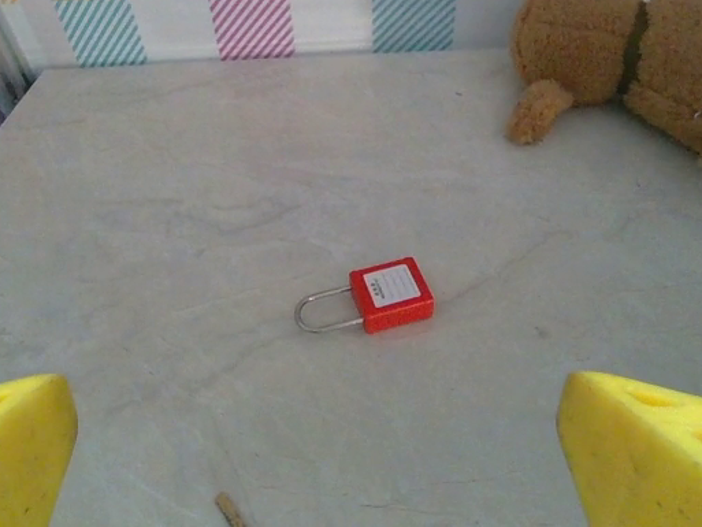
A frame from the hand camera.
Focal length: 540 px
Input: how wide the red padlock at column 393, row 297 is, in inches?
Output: Around 1.7in across.
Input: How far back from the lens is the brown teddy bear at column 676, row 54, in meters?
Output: 0.400m from the camera.
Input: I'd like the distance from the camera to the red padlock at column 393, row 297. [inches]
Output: Roughly 13.3in.
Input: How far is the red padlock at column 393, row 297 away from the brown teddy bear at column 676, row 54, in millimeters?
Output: Roughly 288mm.
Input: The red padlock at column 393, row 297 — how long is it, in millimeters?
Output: Best guess, 87mm.
